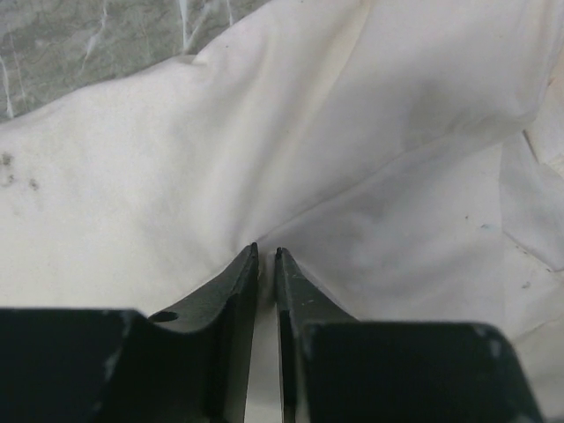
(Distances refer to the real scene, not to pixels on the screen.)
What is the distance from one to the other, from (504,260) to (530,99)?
0.251ft

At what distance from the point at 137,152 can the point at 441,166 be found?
0.443 feet

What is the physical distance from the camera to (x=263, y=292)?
154 millimetres

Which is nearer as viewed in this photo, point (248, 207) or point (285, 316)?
point (285, 316)

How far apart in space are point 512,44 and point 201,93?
13.0 centimetres

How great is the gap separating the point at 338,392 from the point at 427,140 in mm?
146

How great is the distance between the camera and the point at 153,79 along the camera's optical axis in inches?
5.40

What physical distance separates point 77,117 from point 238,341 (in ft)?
0.37

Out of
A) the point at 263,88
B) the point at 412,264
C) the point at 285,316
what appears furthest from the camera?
the point at 412,264

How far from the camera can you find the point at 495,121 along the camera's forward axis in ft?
0.51

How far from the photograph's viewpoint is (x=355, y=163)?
0.485ft

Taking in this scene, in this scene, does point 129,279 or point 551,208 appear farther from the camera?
point 551,208

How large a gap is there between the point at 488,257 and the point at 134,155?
17.1 cm

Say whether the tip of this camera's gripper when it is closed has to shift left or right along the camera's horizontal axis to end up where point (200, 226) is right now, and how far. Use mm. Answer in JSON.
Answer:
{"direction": "left", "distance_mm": 28}

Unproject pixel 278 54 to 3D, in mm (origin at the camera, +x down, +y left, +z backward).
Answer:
(-64, 1, -138)

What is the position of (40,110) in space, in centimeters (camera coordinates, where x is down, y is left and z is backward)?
(-4.3, 9.9, -14.0)

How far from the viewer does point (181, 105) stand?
138 millimetres

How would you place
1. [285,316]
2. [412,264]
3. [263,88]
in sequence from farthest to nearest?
[412,264] → [263,88] → [285,316]

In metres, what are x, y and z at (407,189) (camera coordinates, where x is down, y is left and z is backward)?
(-0.011, -0.059, -0.159)

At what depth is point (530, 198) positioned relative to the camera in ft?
0.55

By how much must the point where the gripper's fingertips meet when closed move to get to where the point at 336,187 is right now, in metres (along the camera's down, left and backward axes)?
(-0.029, -0.030, 0.000)

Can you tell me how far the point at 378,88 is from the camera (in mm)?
141

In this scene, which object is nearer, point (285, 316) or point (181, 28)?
point (285, 316)

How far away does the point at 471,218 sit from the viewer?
16.6 cm

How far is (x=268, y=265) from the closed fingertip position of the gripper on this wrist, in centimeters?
0.6

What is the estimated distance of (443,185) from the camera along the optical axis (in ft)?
0.53

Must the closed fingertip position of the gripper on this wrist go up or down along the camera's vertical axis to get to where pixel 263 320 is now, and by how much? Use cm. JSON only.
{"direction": "down", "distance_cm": 3.0}
